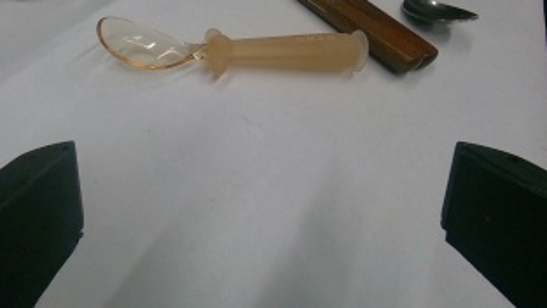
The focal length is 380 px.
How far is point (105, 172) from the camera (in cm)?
13.9
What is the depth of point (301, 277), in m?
0.125
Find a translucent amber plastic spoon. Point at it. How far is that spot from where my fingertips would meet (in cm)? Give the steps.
Where the fingertips would meet: pixel (261, 151), depth ≈ 11.2 cm
Translucent amber plastic spoon: pixel (325, 53), depth ≈ 18.5 cm
Ahead = object depth - fingertip depth = 18.5 - 11.2 = 7.3 cm
Right of the fingertips ≈ 3.8 cm
Down from the fingertips ≈ -4.3 cm
Straight-line distance = √(ahead² + right² + down²) = √(7.3² + 3.8² + (-4.3)²) = 9.3 cm
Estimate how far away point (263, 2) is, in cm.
22.6
